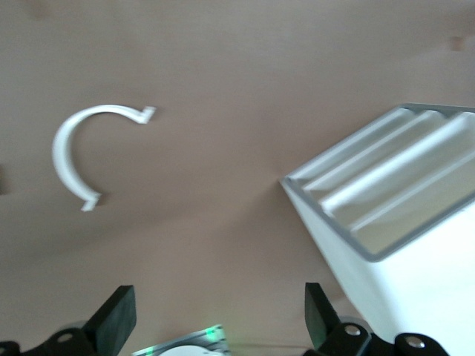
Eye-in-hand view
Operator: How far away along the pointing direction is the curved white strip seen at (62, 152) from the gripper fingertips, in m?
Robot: 0.281 m
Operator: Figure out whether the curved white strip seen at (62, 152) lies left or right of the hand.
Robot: left
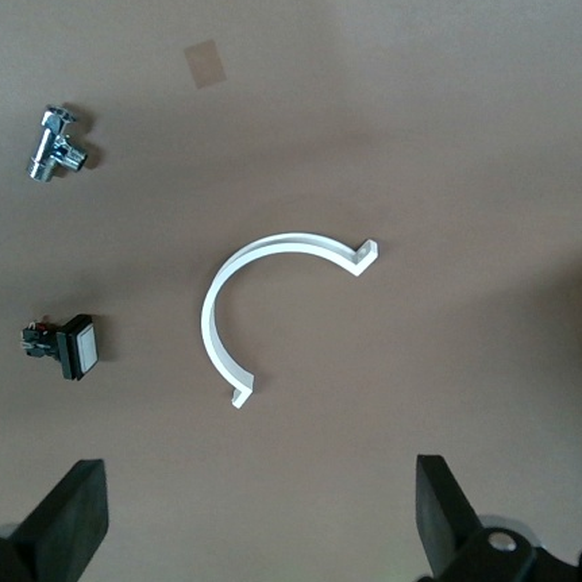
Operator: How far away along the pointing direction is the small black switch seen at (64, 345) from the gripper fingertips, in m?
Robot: 0.278 m
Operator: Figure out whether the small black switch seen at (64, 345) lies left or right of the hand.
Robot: left
